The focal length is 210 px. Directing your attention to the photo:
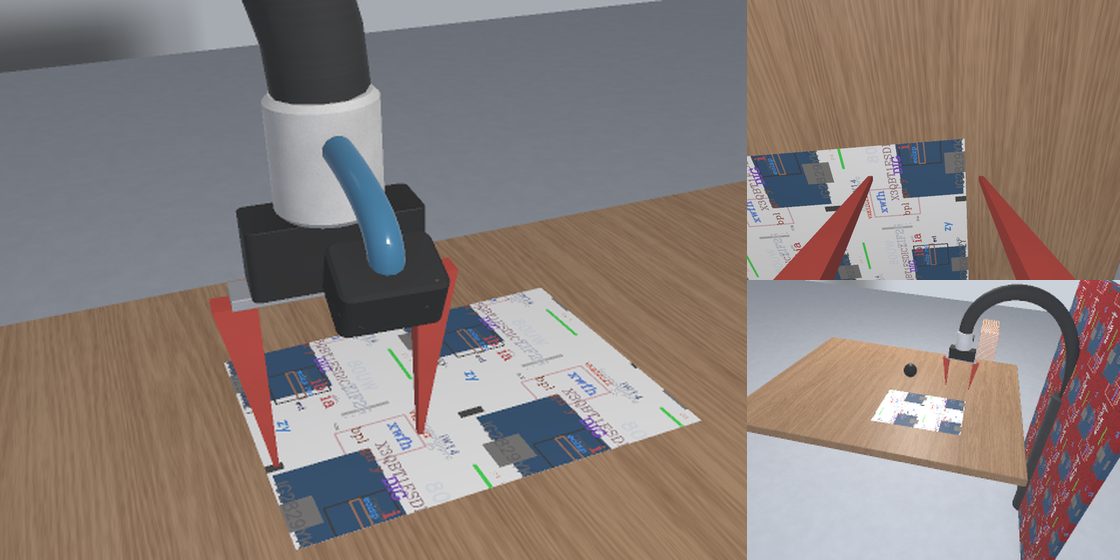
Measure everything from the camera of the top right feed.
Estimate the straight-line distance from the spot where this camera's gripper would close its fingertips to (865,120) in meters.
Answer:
0.09

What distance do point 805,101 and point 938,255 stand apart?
237 mm

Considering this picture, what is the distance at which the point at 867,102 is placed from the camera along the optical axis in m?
0.20

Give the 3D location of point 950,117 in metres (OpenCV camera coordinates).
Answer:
(0.017, -0.022, 0.209)

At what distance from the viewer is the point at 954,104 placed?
0.669 feet

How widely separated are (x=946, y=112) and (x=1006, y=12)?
0.320ft

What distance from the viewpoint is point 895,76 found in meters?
0.19

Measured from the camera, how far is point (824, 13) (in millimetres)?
175

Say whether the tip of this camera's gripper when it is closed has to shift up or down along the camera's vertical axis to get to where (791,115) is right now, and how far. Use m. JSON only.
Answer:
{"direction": "up", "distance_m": 0.053}

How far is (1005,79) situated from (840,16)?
5.99 inches

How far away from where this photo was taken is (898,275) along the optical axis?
0.29m

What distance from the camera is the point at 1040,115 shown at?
0.21 meters

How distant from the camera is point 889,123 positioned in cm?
21.0

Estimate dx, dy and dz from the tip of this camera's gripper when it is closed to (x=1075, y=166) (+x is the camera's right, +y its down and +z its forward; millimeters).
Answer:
(161, 0, 66)

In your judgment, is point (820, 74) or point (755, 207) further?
point (755, 207)

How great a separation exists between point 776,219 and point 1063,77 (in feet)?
1.13

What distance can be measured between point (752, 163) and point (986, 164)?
0.25 meters

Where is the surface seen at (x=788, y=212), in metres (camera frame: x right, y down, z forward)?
(-0.169, 0.085, 0.247)

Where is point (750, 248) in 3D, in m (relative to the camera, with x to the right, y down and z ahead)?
(-0.229, 0.136, 0.266)

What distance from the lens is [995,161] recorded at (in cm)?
22.7

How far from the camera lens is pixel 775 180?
231mm

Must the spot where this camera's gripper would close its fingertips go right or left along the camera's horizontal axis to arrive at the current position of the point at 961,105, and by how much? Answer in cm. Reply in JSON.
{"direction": "right", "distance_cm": 3.3}

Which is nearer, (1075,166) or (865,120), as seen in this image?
(865,120)

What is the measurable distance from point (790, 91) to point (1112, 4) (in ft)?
0.95
